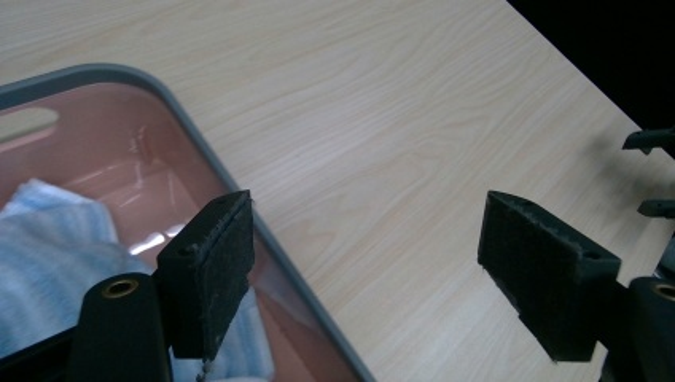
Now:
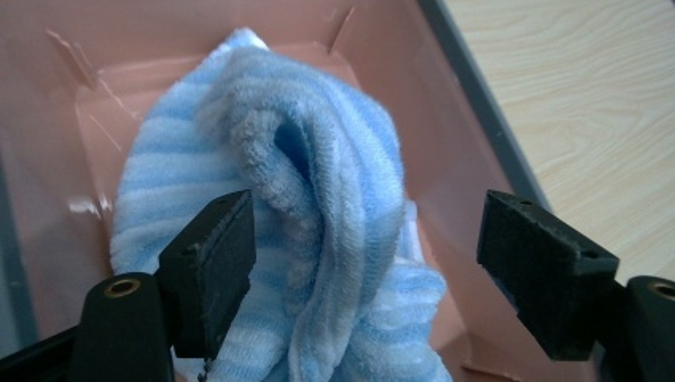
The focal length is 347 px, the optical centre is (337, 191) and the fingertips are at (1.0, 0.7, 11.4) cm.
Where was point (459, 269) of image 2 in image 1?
[306, 342]
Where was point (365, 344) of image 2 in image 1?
out of view
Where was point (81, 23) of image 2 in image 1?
out of view
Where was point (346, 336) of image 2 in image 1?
out of view
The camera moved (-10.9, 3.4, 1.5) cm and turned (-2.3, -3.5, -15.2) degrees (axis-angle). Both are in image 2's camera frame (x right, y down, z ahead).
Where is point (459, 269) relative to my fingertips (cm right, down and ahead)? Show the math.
Same point in image 1: (306, 342)
Lens distortion: small
With the camera's turn undone = (306, 342) rotated by (2.3, 3.5, 15.2) degrees = (292, 315)
Disparity in x = 292 - 459 = -167 px
Pixels from centre = 292 - 337 = -45 px
Depth = (focal length * move right - pixels from centre * move ahead) / disparity = (347 * (-10.9) - (-45) * 1.5) / (-167) = (-3782.3 - (-67.5)) / (-167) = -3714.8 / (-167) = 22.2 cm
Right of the camera = (x - centre x) * depth / focal length = (459 - 337) * 22.2 / 347 = 7.8 cm
Down from the camera = (y - centre y) * depth / focal length = (269 - 191) * 22.2 / 347 = 5.0 cm
Offset = (right, down, depth) - fingertips = (7.8, 5.0, 22.2) - (1.0, 0.7, 11.4) = (6.8, 4.3, 10.8) cm
Would the fingertips close on that exact spot? no
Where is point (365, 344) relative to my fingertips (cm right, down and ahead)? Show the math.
Same point in image 1: out of view, so can't triangulate
Depth ≈ 12.3 cm
Right of the camera = (x - centre x) * depth / focal length = (365 - 337) * 12.3 / 347 = 1.0 cm
Down from the camera = (y - centre y) * depth / focal length = (344 - 191) * 12.3 / 347 = 5.4 cm
Offset = (right, down, depth) - fingertips = (1.0, 5.4, 12.3) - (1.0, 0.7, 11.4) = (0.0, 4.7, 0.9) cm
Would the fingertips close on that exact spot? no
